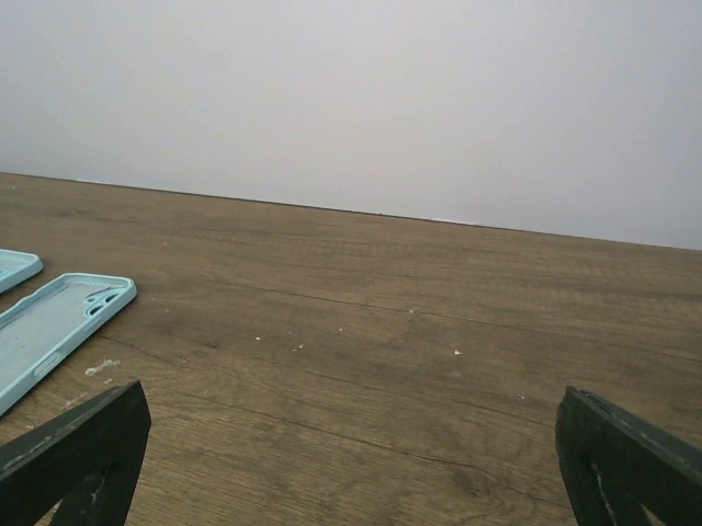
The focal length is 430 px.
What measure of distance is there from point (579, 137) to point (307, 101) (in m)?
0.29

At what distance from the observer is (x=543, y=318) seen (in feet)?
1.07

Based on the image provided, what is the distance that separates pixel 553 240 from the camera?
0.43 m

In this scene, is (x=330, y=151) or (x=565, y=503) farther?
(x=330, y=151)

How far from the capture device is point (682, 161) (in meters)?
0.41

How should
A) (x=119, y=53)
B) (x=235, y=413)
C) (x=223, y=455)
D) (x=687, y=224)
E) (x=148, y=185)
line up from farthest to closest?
(x=148, y=185)
(x=119, y=53)
(x=687, y=224)
(x=235, y=413)
(x=223, y=455)

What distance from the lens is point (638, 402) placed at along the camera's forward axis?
0.835 ft

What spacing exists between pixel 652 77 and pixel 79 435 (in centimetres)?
48.9

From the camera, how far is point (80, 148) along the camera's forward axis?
615 mm

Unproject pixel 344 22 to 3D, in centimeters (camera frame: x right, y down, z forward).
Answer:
(-0.4, -24.4, 43.1)

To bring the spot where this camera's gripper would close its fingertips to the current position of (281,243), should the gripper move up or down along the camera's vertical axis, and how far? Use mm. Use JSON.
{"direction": "up", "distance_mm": 54}

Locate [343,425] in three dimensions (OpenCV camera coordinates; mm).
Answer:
(-3, 93, 244)

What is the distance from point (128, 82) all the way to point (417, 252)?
425mm

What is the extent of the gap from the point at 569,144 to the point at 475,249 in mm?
147

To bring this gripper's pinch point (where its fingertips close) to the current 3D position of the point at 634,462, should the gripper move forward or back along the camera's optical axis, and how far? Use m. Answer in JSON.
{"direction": "back", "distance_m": 0.027}

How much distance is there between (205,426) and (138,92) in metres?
0.47

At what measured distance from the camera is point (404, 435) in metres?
0.24

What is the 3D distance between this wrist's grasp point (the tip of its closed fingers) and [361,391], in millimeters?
177

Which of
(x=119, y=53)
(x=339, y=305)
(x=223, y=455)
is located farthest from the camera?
(x=119, y=53)

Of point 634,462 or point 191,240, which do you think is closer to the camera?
point 634,462

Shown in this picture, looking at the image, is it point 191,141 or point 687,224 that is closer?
point 687,224

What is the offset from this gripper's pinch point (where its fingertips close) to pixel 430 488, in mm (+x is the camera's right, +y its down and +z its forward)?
(39, 78, 117)

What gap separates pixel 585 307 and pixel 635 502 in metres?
0.29

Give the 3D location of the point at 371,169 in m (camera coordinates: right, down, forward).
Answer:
(0.026, -0.111, 0.506)

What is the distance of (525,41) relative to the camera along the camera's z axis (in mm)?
396

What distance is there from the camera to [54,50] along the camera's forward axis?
0.54 m

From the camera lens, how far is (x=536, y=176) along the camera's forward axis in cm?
45.7
